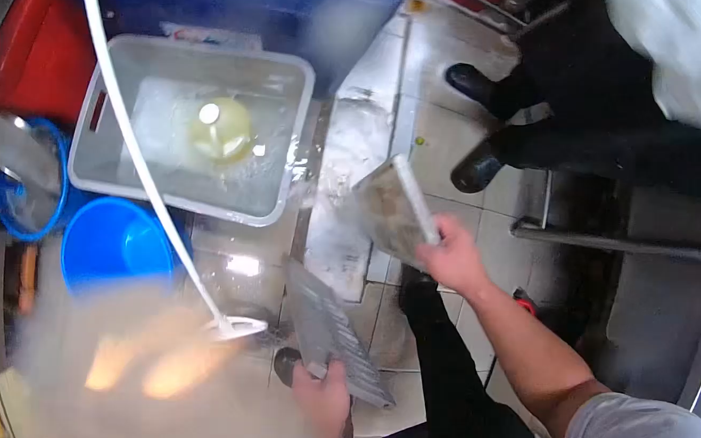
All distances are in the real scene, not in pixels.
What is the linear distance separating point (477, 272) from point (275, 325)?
63.6 cm

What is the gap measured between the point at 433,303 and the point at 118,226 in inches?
32.77

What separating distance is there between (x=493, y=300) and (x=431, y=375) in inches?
12.43

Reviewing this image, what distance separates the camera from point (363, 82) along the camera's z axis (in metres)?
1.008

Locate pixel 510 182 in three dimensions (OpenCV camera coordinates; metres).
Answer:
(0.567, -0.128, 1.059)

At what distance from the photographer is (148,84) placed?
2.489 ft

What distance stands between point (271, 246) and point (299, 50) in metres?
0.561

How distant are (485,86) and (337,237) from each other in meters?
0.714

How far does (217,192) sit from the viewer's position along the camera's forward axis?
82.7 centimetres

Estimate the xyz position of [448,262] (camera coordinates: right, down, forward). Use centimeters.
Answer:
(13.4, 5.8, 43.1)

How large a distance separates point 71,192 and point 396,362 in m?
1.100

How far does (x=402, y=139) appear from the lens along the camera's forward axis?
1.018 meters

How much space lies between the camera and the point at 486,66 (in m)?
1.009

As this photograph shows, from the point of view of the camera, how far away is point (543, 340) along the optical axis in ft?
1.174

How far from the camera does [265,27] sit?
51.7cm

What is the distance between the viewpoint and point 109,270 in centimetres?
78.0

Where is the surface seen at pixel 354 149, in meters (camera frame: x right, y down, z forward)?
(0.014, -0.217, 1.006)

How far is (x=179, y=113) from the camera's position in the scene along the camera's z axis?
31.06 inches
